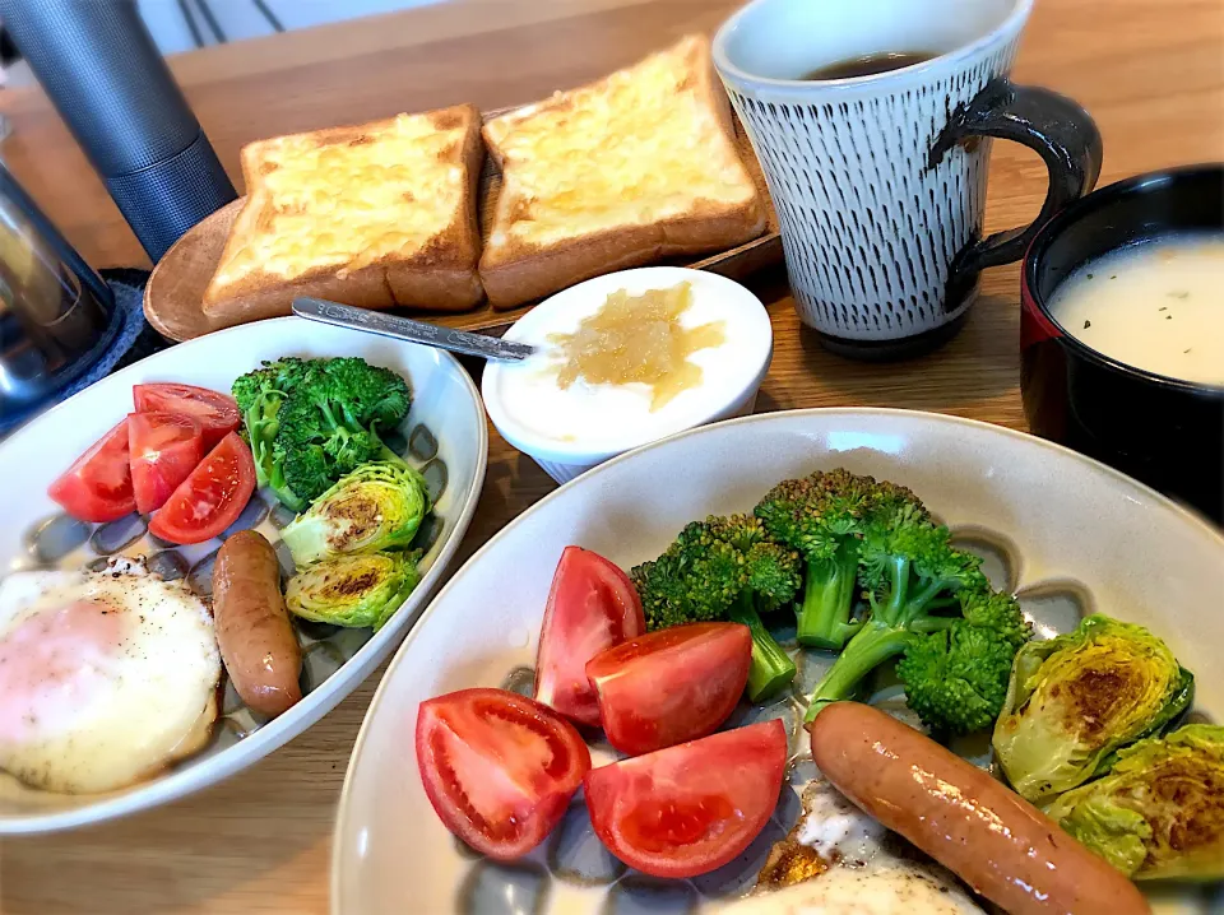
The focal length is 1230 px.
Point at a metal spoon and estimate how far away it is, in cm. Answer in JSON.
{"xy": [411, 330], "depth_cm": 40.6}
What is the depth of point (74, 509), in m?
0.431
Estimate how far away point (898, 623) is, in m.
0.313
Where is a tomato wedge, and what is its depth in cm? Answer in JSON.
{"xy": [690, 800], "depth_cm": 29.1}
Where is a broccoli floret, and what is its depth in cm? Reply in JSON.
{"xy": [930, 626], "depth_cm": 31.2}
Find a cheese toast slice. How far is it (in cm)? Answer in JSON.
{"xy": [616, 176], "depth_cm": 48.6}
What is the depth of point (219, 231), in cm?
52.9
